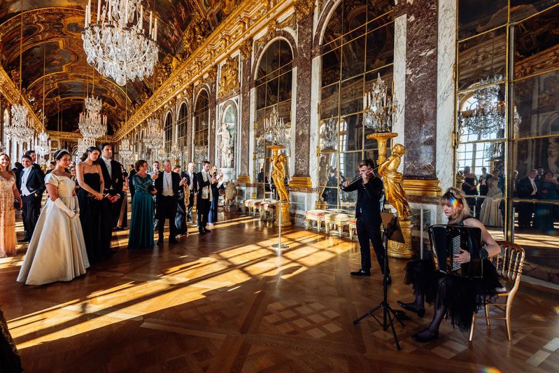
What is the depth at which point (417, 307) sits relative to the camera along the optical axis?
9.62 ft

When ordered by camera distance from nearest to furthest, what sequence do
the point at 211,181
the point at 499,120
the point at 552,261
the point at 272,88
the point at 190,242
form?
the point at 552,261
the point at 499,120
the point at 190,242
the point at 211,181
the point at 272,88

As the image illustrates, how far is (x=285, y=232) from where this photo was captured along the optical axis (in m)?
7.54

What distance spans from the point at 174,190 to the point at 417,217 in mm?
4900

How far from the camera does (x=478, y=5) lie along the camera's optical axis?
486cm

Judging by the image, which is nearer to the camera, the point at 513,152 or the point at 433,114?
the point at 513,152

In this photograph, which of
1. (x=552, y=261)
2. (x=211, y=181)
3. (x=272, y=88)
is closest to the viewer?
(x=552, y=261)

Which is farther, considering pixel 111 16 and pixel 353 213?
pixel 353 213

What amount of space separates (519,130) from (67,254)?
6.59 metres

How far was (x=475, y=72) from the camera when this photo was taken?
491 centimetres

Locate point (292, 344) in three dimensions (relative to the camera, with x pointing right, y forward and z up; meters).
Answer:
(0.11, 2.36, -1.28)

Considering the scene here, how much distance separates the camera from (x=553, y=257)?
155 inches

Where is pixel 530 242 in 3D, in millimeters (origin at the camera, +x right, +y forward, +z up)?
(3658, 4250, -820)

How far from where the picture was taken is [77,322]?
265cm

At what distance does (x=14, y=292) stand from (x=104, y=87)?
116 ft

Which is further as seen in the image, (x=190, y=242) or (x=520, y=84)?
(x=190, y=242)

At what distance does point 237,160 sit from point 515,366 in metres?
10.7

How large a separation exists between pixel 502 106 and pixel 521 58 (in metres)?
0.70

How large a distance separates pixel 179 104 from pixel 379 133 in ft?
52.9

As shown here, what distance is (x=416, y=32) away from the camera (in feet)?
18.6

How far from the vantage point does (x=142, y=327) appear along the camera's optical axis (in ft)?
8.48

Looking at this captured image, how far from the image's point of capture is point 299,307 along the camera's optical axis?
307cm

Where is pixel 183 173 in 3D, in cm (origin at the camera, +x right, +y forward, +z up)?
(-281, 854, 37)
